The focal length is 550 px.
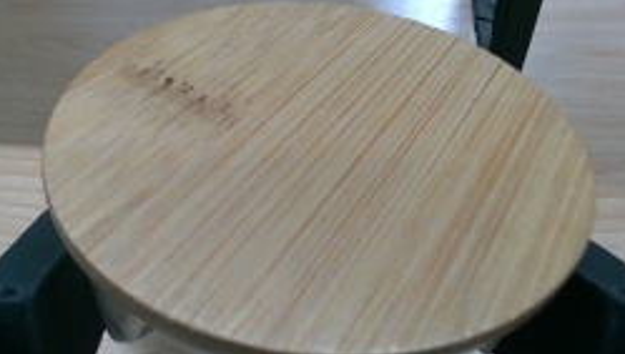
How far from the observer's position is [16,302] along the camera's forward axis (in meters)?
0.059

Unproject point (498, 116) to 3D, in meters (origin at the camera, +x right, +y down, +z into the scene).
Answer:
(0.024, -0.008, 0.075)

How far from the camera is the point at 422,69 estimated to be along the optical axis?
0.268 feet

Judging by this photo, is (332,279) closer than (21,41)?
Yes

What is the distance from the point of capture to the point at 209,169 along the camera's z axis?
0.062 metres

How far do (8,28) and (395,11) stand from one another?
24.3 centimetres

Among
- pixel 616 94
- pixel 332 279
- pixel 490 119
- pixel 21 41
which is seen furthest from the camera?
pixel 21 41

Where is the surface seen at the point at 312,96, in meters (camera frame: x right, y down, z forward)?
(0.000, -0.011, 0.074)

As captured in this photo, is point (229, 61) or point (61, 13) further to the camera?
point (61, 13)

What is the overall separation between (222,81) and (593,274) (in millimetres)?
54

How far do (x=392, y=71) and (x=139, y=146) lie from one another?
3.8cm

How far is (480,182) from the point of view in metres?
0.065

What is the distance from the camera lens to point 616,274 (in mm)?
74

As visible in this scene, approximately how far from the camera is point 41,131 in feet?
0.795

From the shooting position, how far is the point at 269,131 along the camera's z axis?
0.068m

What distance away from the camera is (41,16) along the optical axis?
0.349 metres

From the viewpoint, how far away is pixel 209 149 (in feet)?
0.212

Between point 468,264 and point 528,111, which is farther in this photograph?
point 528,111

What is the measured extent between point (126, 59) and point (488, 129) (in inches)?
2.00

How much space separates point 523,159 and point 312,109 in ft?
0.086

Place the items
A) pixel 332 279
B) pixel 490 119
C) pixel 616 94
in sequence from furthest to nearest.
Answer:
1. pixel 616 94
2. pixel 490 119
3. pixel 332 279

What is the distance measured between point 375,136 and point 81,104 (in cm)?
3.8

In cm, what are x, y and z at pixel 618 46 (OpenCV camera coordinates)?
(14.6, -6.3, 28.6)
